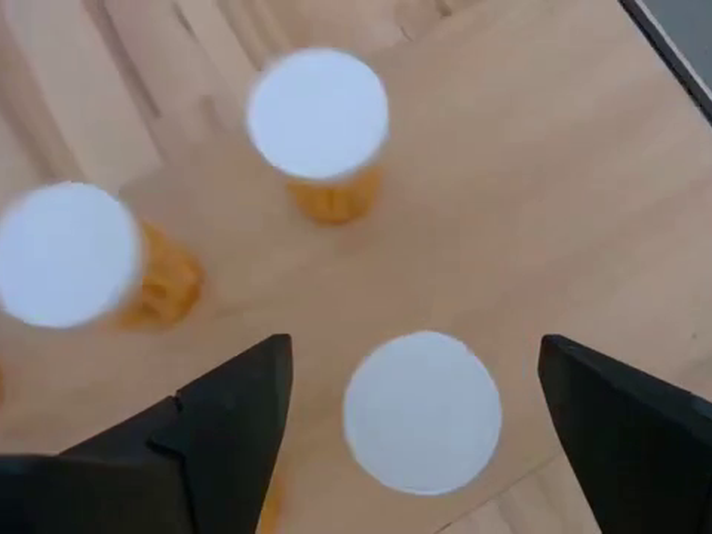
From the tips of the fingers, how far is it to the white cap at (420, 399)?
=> 3.7 cm
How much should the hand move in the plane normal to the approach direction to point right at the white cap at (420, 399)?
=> right by 0.2 cm and down by 2.9 cm
